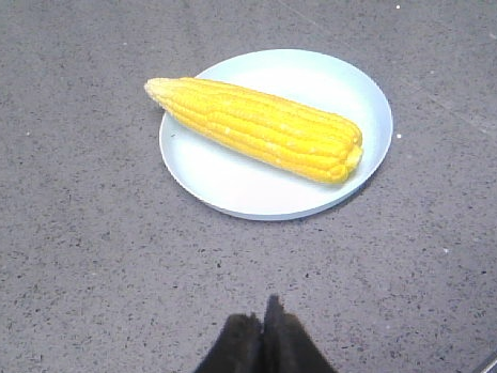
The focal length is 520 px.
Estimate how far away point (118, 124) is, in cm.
45.9
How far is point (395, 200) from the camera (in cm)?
38.5
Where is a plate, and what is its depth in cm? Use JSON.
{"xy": [236, 184], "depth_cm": 40.0}
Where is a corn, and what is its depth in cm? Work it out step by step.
Location: (303, 139)
Endpoints: (242, 152), (262, 93)
Span in pixels = sqrt((262 - 242)^2 + (152 - 93)^2) = 62 px
Physical span: about 4.6 cm
Depth = focal length * physical span / span in pixels = 520 * 4.6 / 62 = 38.6 cm
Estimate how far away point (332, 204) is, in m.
0.374
